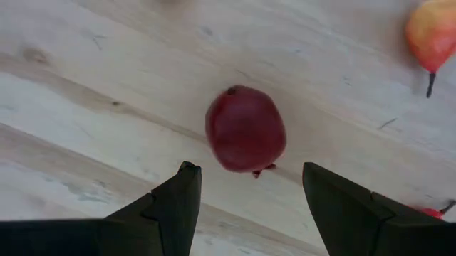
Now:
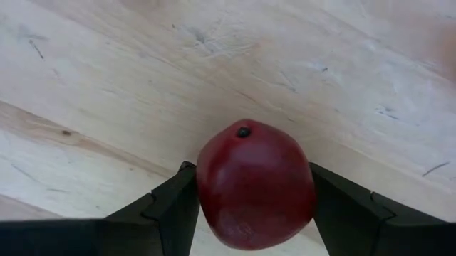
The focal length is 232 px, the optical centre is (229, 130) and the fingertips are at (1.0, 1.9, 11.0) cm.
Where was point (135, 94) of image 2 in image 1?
[164, 74]
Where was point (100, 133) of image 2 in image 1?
[140, 103]
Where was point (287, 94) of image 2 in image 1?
[270, 70]
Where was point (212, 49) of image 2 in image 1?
[217, 40]
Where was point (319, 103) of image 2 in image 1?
[294, 76]
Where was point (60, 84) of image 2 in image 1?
[113, 68]
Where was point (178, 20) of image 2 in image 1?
[193, 21]
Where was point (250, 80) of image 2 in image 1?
[244, 61]
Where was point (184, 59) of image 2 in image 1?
[198, 48]
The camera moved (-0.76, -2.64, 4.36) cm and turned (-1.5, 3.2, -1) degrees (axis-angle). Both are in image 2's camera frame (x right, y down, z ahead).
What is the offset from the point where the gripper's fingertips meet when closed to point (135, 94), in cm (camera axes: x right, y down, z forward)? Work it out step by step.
In image 1: (164, 74)
Lens distortion: small
Corrected for the turn = (164, 74) rotated by (1.5, -3.2, 1) degrees = (150, 65)
Parallax in y = 65 - 94 = -29 px
Pixels from centre = 65 - 130 = -65 px
Depth = (focal length × move down - pixels from centre × move ahead) / parallax = (232 × (-2.64) - (-65) × 4.36) / (-29) = (-612.48 - (-283.4)) / (-29) = -329.08 / (-29) = 11.3 cm
Right of the camera = (x - centre x) × depth / focal length = (135 - 229) × 11.3 / 232 = -4.6 cm
Down from the camera = (y - centre y) × depth / focal length = (94 - 130) × 11.3 / 232 = -1.8 cm
Offset = (right, down, depth) - fingertips = (-4.6, -1.8, 11.3) - (1.0, 1.9, 11.0) = (-5.6, -3.7, 0.3) cm
Between the fingers? no
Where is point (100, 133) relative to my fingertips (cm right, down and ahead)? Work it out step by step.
In image 1: (140, 103)
Lens distortion: small
Corrected for the turn = (140, 103) rotated by (1.5, -3.2, 1) degrees = (125, 94)
Parallax in y = 94 - 133 = -39 px
Pixels from centre = 94 - 130 = -36 px
Depth = (focal length × move down - pixels from centre × move ahead) / parallax = (232 × (-2.64) - (-36) × 4.36) / (-39) = (-612.48 - (-156.96)) / (-39) = -455.52 / (-39) = 11.7 cm
Right of the camera = (x - centre x) × depth / focal length = (100 - 229) × 11.7 / 232 = -6.5 cm
Down from the camera = (y - centre y) × depth / focal length = (133 - 130) × 11.7 / 232 = 0.2 cm
Offset = (right, down, depth) - fingertips = (-6.5, 0.2, 11.7) - (1.0, 1.9, 11.0) = (-7.5, -1.7, 0.7) cm
Between the fingers? no
